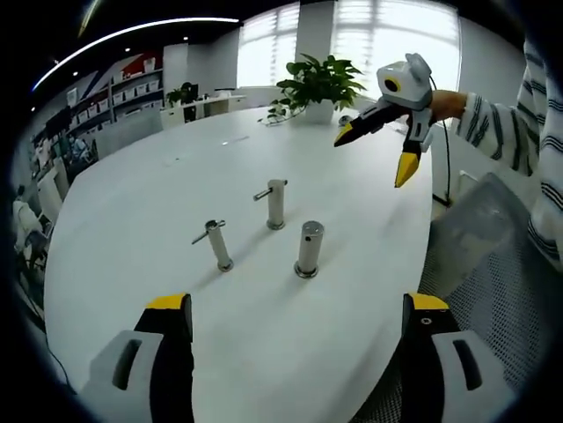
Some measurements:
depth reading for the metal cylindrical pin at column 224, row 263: 18.8 cm.
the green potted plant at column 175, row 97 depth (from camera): 211.7 cm.
